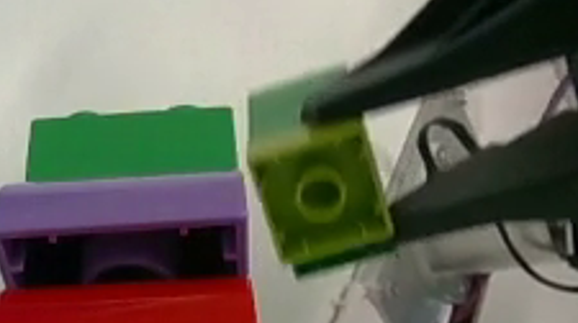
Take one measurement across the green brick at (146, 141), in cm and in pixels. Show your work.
Physical size: about 3.1 cm
Endpoints: (30, 148), (235, 137)
Size in pixels = sqrt((235 - 30)^2 + (148 - 137)^2) = 205 px
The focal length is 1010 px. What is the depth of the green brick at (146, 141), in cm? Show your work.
Depth = focal length * physical size / size in pixels = 1010 * 3.1 / 205 = 15.3 cm
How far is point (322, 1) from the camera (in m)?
0.546
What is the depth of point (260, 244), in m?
0.470
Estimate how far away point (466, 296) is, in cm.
64.9
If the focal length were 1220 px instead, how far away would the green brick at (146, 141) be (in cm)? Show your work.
Depth = focal length * physical size / size in pixels = 1220 * 3.1 / 205 = 18.4 cm
